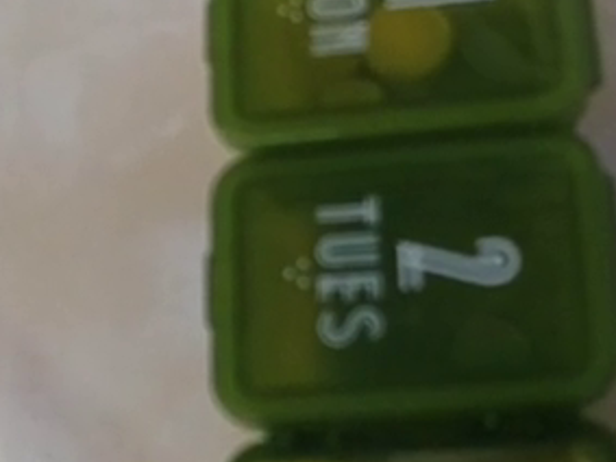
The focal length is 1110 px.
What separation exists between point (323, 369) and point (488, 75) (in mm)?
34

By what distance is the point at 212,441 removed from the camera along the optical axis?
5.17 inches

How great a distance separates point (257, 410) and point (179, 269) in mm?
35

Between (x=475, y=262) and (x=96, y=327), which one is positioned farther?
(x=96, y=327)

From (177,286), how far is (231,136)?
0.03 meters

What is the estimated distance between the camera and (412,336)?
0.11 metres

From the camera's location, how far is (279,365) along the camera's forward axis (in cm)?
10.8

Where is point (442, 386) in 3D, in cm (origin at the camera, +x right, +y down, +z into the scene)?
(1.3, 1.5, 10.4)

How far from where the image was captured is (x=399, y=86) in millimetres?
114

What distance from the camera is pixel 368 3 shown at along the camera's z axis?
118mm

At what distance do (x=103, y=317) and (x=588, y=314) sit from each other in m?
0.06

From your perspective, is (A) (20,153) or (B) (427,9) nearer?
(B) (427,9)

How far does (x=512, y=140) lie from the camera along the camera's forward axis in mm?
111

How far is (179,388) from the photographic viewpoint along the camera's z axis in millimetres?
134

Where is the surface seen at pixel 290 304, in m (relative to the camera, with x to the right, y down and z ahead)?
(-0.002, 0.007, 0.110)

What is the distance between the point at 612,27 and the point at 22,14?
0.08 meters

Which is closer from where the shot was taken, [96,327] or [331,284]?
[331,284]

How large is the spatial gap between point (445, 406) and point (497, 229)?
0.02 meters

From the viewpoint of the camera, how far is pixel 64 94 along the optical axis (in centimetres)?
14.9

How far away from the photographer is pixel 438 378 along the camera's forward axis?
4.11 inches

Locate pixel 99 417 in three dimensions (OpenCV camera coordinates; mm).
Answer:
(-26, 23, 135)
